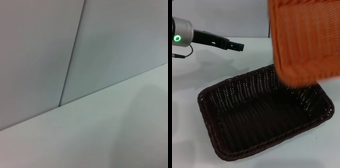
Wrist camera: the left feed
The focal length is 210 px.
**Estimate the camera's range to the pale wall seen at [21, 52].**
~34.3 centimetres.

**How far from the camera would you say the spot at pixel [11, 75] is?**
~35.8 centimetres.

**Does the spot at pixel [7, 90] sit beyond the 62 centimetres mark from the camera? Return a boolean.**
False

